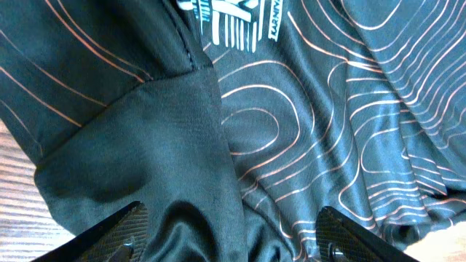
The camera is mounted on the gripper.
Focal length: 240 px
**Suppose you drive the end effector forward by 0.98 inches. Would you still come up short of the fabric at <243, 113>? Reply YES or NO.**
YES

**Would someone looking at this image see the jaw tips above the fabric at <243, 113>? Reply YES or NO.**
NO.

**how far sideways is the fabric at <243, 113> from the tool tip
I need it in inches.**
Something like 0.2 inches right.

